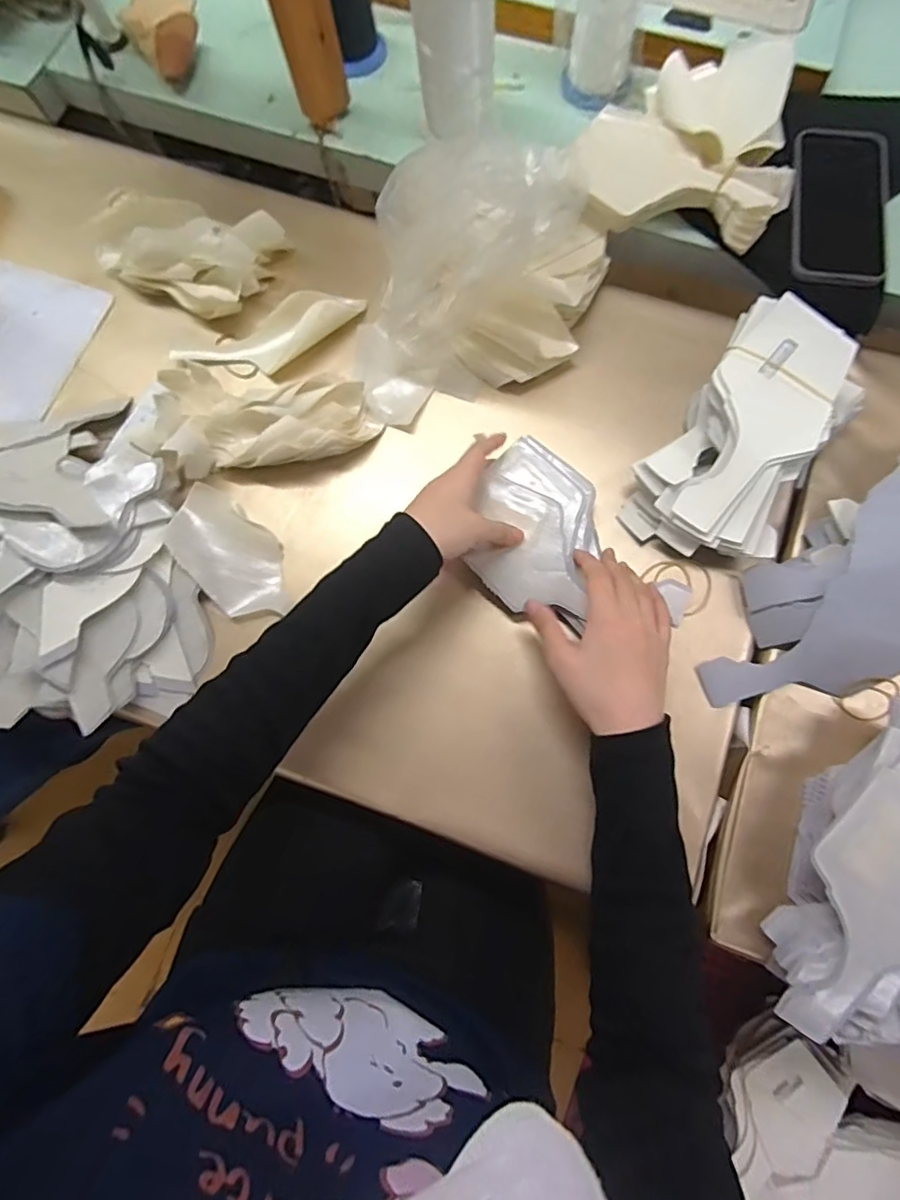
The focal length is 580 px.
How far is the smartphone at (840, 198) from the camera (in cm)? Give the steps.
Edge pixels: (842, 130), (836, 285)
Actual size across the line of sight: about 13.9 cm
Size in pixels = sqrt((842 - 836)^2 + (285 - 130)^2) = 155 px
Distance from the camera = focal length * actual size / size in pixels = 580 * 13.9 / 155 = 52.0 cm
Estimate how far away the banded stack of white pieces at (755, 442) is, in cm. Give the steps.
Edge pixels: (834, 326), (673, 551)
Actual size across the line of sight: about 22.5 cm
Size in pixels = sqrt((834 - 673)^2 + (551 - 326)^2) = 277 px
Distance from the camera = focal length * actual size / size in pixels = 580 * 22.5 / 277 = 47.1 cm
